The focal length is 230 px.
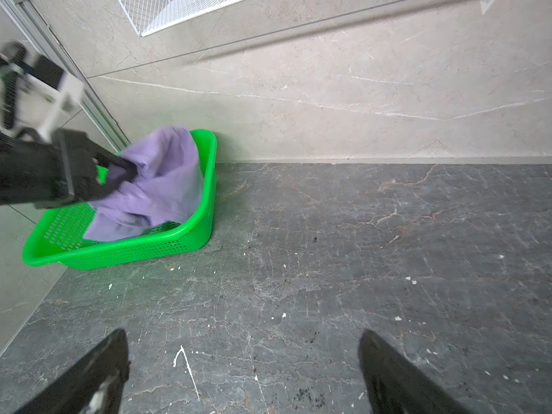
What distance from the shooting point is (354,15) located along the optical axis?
0.34 m

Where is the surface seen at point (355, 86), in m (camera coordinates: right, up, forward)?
(0.126, 0.185, 0.403)

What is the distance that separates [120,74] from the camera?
1.548 ft

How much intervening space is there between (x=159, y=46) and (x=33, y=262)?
0.42m

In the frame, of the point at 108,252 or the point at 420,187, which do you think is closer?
the point at 108,252

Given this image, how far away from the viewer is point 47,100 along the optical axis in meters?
0.22

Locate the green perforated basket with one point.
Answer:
(107,256)

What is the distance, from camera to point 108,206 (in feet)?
0.87

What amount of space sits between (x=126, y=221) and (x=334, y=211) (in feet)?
1.06

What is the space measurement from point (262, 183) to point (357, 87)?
230 millimetres

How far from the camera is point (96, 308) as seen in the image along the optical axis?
1.232ft

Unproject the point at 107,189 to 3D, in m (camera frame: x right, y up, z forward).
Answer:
(-0.203, 0.019, 0.252)

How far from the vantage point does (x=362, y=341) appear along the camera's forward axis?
0.320ft

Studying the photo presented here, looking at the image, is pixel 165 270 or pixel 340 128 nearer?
pixel 165 270

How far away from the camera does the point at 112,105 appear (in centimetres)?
53.9

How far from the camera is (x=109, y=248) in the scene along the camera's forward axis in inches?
12.92

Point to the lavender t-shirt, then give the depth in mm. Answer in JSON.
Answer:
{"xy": [164, 179], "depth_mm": 307}

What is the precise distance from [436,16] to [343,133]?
0.19 metres

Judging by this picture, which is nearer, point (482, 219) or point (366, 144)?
point (482, 219)
